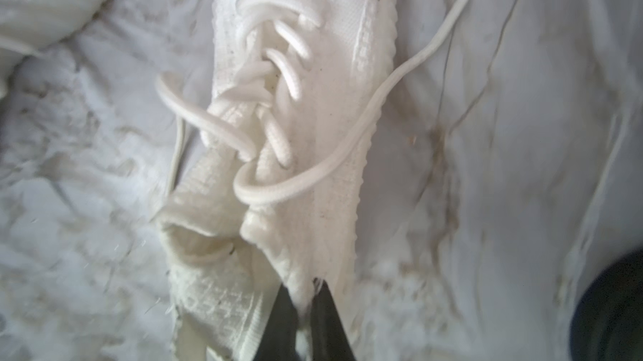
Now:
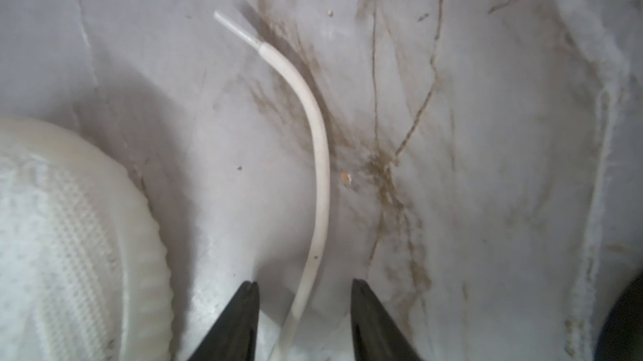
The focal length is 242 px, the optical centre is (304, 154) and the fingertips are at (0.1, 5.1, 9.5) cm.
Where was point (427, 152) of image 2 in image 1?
[473, 133]
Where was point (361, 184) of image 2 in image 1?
[421, 146]
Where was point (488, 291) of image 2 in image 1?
[501, 241]
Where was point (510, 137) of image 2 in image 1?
[537, 133]
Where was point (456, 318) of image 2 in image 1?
[472, 254]
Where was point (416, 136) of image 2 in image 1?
[467, 120]
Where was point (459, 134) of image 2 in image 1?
[499, 124]
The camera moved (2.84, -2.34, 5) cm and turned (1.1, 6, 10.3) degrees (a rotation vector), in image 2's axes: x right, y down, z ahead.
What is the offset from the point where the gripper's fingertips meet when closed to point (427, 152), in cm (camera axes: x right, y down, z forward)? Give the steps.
Same point in image 1: (473, 133)
Lens distortion: small
Corrected for the turn = (473, 133) rotated by (-1.1, -6, -10.3) degrees = (432, 113)
Parallax in y = 113 - 152 = -39 px
Pixels from centre = 113 - 154 = -41 px
Depth = (focal length * move down - pixels from centre * move ahead) / parallax = (242 * (-2.34) - (-41) * 5) / (-39) = (-566.28 - (-205)) / (-39) = -361.28 / (-39) = 9.3 cm
Right of the camera = (x - centre x) * depth / focal length = (427 - 304) * 9.3 / 242 = 4.7 cm
Down from the camera = (y - centre y) * depth / focal length = (152 - 154) * 9.3 / 242 = -0.1 cm
Offset = (right, down, depth) - fingertips = (4.7, -0.1, 9.3) - (0.1, 5.1, 9.5) = (4.6, -5.2, -0.2) cm
If I closed now, would that point be between the fingertips? no
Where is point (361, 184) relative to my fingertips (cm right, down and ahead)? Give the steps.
Same point in image 1: (421, 146)
Lens distortion: small
Corrected for the turn = (421, 146) rotated by (-1.1, -6, -10.3) degrees = (388, 133)
Parallax in y = 133 - 184 = -51 px
Pixels from centre = 133 - 154 = -21 px
Depth = (focal length * move down - pixels from centre * move ahead) / parallax = (242 * (-2.34) - (-21) * 5) / (-51) = (-566.28 - (-105)) / (-51) = -461.28 / (-51) = 9.0 cm
Right of the camera = (x - centre x) * depth / focal length = (361 - 304) * 9.0 / 242 = 2.1 cm
Down from the camera = (y - centre y) * depth / focal length = (184 - 154) * 9.0 / 242 = 1.1 cm
Offset = (right, down, depth) - fingertips = (2.1, 1.1, 9.0) - (0.1, 5.1, 9.5) = (2.0, -4.0, -0.5) cm
If I closed now, would that point be between the fingertips? no
